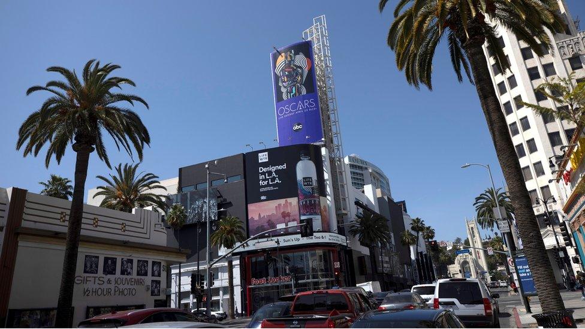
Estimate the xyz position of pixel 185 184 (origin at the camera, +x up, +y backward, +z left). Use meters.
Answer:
(-3.97, -79.88, 21.49)

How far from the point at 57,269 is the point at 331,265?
44985 millimetres

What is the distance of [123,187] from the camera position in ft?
151

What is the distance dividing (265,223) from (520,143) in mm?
42547

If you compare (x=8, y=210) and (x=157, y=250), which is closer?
(x=8, y=210)

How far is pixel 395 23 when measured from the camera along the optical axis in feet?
58.7

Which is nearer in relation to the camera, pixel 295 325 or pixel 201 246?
pixel 295 325

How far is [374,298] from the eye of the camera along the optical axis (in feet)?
98.4

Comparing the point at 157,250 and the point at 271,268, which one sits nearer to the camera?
the point at 157,250

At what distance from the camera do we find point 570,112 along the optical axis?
23.4m

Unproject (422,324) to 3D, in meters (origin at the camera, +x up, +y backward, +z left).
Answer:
(-2.39, -5.93, -1.94)

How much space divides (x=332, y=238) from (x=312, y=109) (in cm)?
2281

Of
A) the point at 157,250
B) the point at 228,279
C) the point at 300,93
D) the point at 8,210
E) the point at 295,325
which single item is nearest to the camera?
the point at 295,325

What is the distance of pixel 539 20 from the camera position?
1546 cm

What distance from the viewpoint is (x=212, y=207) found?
72.7m

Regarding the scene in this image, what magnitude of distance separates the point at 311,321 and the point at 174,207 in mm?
66907

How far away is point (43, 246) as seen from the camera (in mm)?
24156

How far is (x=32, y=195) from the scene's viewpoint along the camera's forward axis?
24594mm

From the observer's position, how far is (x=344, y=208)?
2894 inches

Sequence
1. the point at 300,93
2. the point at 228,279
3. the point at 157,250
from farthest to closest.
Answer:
the point at 300,93
the point at 228,279
the point at 157,250

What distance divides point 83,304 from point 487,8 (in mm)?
27757

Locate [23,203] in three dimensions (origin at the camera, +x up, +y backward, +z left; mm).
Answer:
(-2331, -23797, 16122)

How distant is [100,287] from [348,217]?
51.7 meters
